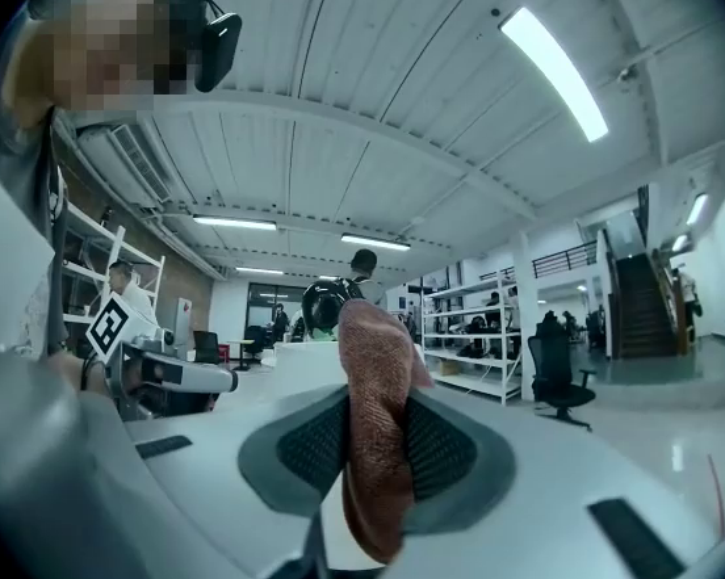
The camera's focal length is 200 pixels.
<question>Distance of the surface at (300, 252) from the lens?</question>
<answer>roughly 480.5 cm</answer>
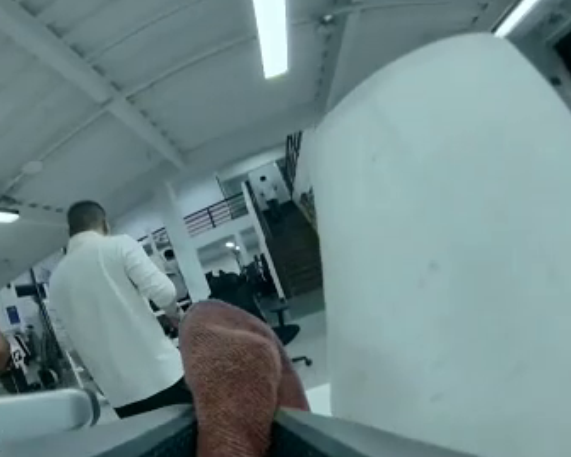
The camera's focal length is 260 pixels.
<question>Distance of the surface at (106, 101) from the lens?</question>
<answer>roughly 167.9 cm</answer>
